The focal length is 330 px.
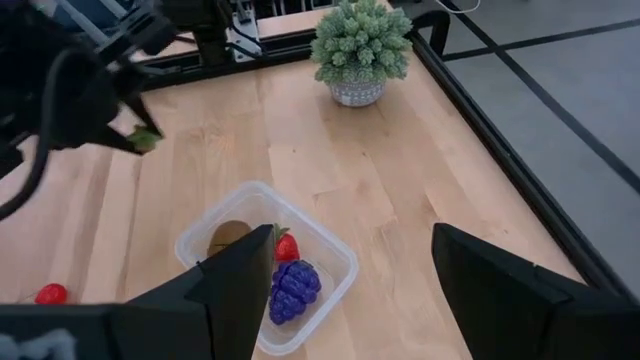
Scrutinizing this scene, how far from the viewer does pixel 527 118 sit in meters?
1.671

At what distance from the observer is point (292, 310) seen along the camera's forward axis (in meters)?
0.307

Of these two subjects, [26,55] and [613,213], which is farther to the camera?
[613,213]

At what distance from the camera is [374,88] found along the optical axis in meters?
0.486

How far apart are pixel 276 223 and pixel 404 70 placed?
0.944 feet

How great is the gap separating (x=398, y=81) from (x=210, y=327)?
55.8 centimetres

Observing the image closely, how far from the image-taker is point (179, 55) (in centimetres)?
60.9

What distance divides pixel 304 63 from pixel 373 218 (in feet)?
1.158

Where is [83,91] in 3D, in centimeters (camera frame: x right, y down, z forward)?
(-15.3, -5.9, 20.7)

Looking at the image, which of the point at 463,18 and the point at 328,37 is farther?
the point at 463,18

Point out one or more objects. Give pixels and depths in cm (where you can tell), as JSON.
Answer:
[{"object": "red strawberry", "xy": [287, 246], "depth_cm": 35.4}, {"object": "brown round fruit", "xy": [229, 237]}]

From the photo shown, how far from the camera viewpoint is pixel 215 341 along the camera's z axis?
2.46 inches

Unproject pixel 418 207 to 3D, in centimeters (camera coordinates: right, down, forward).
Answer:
(12.2, 3.2, 40.6)

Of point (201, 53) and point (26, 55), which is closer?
point (26, 55)

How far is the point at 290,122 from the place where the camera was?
513 mm

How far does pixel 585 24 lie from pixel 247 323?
2.985 m

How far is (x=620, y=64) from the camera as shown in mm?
1898

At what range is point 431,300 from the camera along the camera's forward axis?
33.7 centimetres
